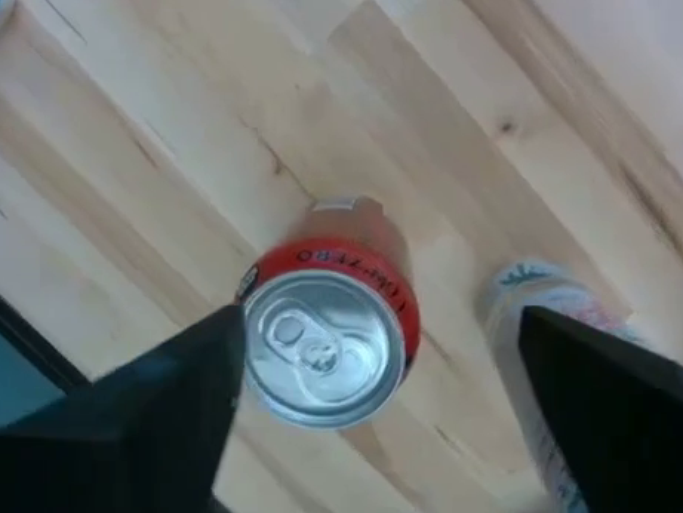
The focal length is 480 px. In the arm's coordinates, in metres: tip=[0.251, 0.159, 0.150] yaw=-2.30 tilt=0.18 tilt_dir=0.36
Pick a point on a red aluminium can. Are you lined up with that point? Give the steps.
Red aluminium can: at (328, 337)
Going straight down, the gripper lands at: (416, 202)
Offset right in the picture ≈ -0.022 m
Offset up in the picture ≈ -0.019 m
Picture right, in the arm's axes = (cos(yaw), sin(yaw)) = (cos(-2.30), sin(-2.30)) = (-0.666, -0.746)
Picture up, in the arm's axes = (-sin(yaw), cos(yaw)) = (0.746, -0.666)
Move = offset right * picture right + offset up * picture up = -0.022 * (-0.666, -0.746) + (-0.019) * (0.746, -0.666) = (0.000, 0.029) m
Target = tip + move = (0.251, 0.159) + (0.000, 0.029) = (0.251, 0.188) m
Length of the move = sqrt(0.000^2 + 0.029^2) = 0.029 m
Lined up (within 0.02 m)? 0.029 >= 0.02, so no
